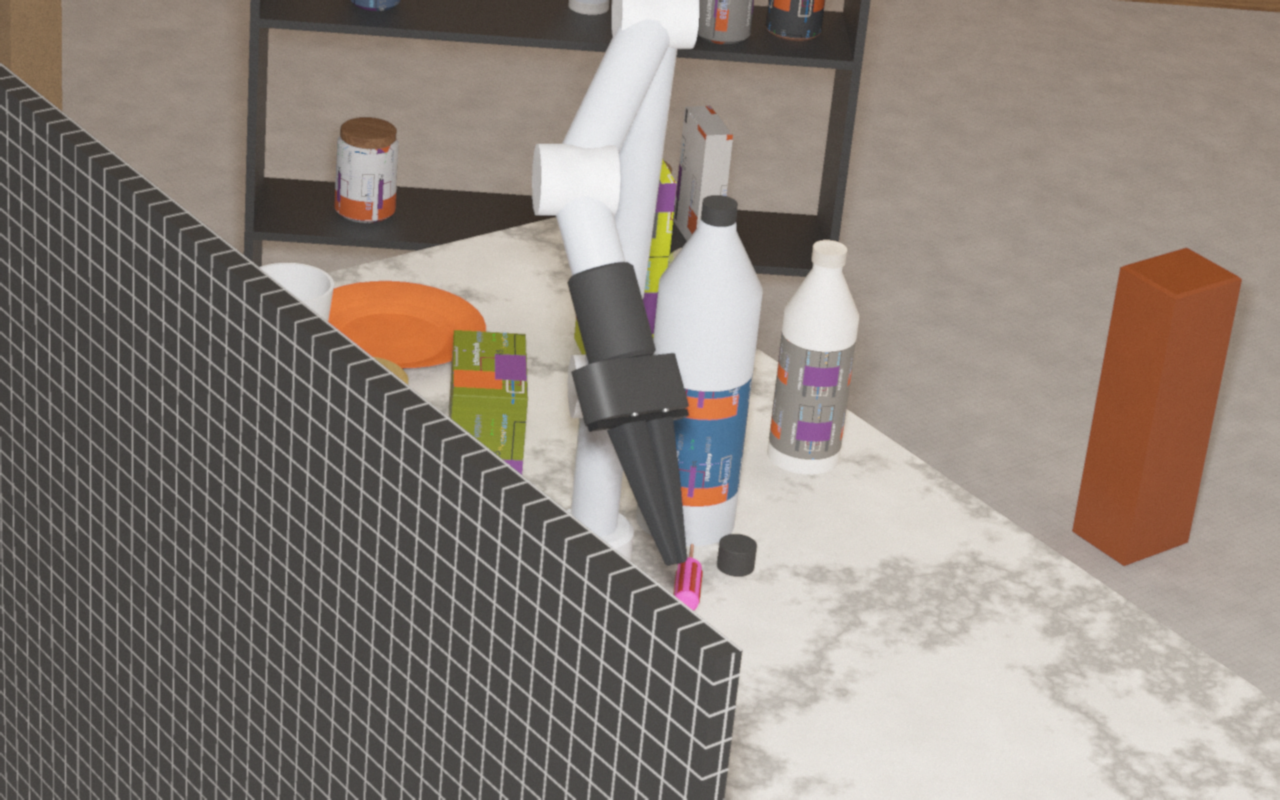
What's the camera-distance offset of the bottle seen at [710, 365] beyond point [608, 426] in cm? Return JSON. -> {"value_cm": 37}
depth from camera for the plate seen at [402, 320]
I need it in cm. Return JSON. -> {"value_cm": 297}
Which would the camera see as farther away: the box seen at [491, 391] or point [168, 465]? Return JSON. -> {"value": "box seen at [491, 391]"}
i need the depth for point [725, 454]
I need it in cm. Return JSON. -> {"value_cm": 262}
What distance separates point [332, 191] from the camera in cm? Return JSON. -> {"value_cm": 415}
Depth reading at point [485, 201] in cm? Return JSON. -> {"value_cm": 417}
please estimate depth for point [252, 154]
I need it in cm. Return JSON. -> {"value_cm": 397}
